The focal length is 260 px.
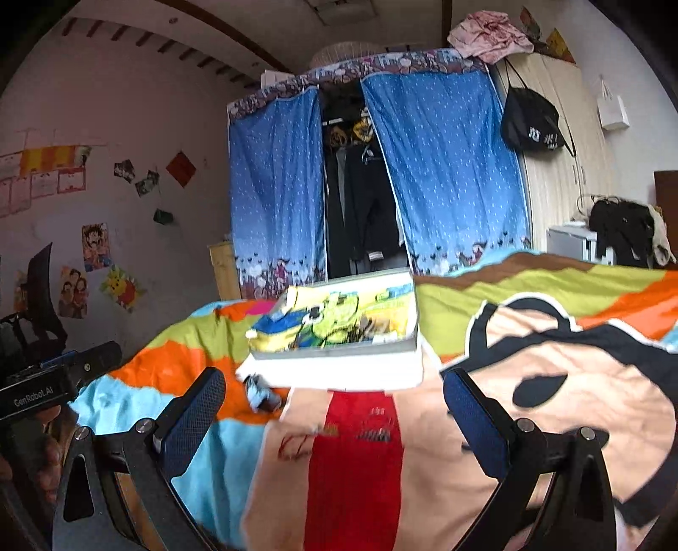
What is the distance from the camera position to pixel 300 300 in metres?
0.702

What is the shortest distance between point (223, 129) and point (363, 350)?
3522 millimetres

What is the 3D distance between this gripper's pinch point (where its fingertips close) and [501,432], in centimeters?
8.6

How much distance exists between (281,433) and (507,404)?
33.6cm

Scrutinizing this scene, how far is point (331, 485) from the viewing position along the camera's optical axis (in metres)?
0.238

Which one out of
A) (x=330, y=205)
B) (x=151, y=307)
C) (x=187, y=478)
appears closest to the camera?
(x=187, y=478)

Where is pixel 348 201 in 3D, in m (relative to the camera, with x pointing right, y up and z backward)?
(0.067, 0.474, -1.264)

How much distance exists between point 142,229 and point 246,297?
1345mm

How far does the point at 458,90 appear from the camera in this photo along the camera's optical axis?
88.7cm

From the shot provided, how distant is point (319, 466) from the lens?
26.5cm

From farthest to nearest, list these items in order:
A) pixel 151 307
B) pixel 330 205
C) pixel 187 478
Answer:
pixel 151 307 > pixel 330 205 > pixel 187 478

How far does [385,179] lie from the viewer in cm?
126.1

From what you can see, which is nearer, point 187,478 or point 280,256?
point 187,478

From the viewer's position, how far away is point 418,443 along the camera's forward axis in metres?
0.288

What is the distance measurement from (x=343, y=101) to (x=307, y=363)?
1.354 meters

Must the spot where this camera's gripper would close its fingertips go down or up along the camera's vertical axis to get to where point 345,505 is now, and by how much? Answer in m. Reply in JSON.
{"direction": "down", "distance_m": 0.186}

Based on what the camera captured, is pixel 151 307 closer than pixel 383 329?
No

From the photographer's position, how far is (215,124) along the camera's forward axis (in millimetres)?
2544

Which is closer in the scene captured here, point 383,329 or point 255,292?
point 383,329

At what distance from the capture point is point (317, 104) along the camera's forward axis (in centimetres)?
111.6

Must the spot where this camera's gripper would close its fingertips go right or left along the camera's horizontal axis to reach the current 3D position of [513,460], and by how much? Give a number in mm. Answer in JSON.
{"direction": "right", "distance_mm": 51}

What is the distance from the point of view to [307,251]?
1.367 metres

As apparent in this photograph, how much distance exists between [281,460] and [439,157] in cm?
130.3

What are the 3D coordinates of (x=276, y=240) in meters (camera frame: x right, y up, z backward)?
(-0.327, 0.308, -1.429)

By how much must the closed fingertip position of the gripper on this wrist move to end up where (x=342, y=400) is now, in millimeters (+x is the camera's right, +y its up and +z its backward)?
(12, -140, -286)

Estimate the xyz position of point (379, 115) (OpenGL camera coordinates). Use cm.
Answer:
(21.8, 88.5, -105.1)

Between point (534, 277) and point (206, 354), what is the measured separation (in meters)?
0.834
